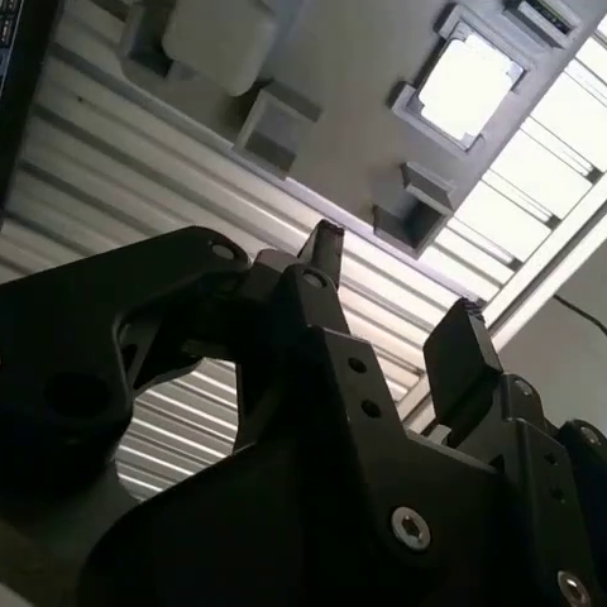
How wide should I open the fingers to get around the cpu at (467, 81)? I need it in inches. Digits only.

1.7

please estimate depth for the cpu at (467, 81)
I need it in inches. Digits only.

11.0

